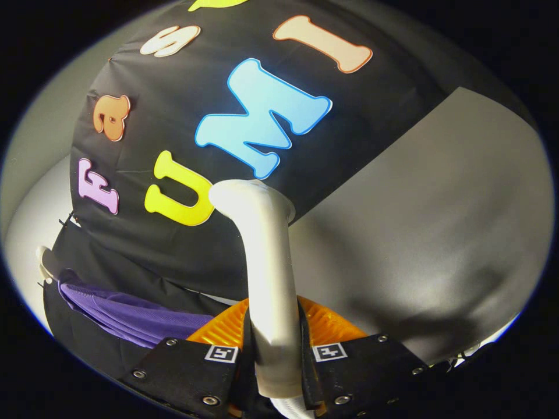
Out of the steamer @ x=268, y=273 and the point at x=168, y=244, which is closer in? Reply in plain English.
Of the steamer @ x=268, y=273 and the point at x=168, y=244, the shallower in depth is the steamer @ x=268, y=273.
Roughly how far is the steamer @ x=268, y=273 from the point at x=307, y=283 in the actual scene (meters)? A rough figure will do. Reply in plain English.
The steamer @ x=268, y=273 and the point at x=307, y=283 are 0.16 meters apart.
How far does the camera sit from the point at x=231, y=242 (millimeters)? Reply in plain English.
The camera is separated from the point at x=231, y=242 by 791 millimeters.
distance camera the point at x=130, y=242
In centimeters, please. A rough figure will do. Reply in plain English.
Looking through the camera, the point at x=130, y=242 is about 79 centimeters away.
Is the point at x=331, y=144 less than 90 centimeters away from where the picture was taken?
yes
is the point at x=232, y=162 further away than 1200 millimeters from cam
no
